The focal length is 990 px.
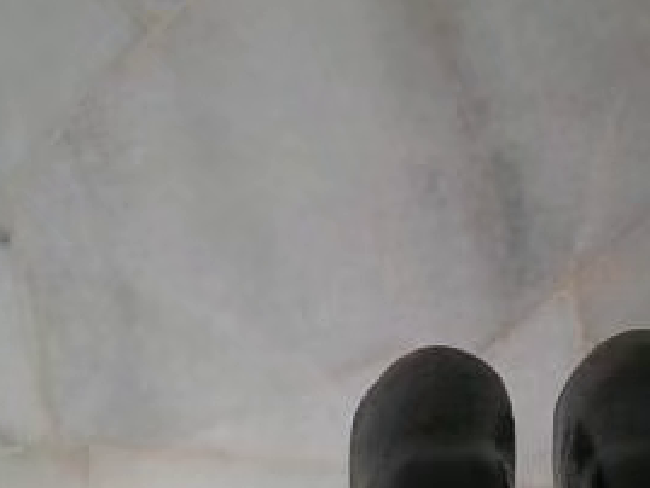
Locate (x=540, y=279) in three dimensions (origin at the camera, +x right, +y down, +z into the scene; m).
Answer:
(0.134, 0.022, 0.605)

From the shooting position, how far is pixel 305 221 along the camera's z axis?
0.650 meters

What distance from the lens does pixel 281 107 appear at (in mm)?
655

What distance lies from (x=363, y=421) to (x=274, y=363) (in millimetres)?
560

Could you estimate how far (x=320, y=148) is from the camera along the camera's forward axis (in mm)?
647

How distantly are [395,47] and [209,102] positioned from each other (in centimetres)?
12.8

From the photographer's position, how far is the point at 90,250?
0.695m

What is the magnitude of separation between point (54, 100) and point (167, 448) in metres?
0.245

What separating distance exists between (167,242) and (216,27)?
0.143 m

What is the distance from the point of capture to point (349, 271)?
642 mm

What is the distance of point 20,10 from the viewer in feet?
2.326

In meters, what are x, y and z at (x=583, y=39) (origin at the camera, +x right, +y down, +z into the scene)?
(0.158, -0.124, 0.600)

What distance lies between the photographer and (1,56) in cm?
71.3

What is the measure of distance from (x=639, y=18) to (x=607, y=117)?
0.202ft

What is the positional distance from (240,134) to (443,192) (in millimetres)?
139

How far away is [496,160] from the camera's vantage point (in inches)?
24.18

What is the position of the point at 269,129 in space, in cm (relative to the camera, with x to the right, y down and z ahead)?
(-3.4, -7.2, 65.7)

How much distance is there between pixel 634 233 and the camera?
0.589 m
